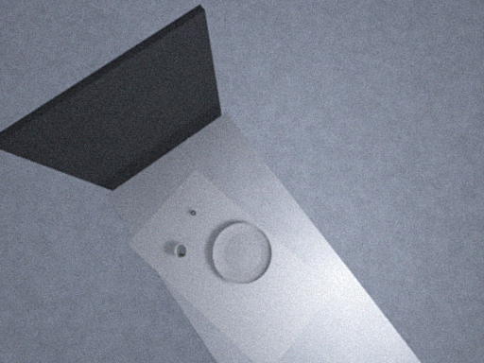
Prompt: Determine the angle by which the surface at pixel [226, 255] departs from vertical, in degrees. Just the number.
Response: 87

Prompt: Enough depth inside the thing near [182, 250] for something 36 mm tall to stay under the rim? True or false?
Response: false

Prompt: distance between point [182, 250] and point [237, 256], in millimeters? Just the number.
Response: 190

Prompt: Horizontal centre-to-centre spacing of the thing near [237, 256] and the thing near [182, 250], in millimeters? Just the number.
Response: 209

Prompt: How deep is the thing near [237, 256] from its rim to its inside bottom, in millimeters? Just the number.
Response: 17

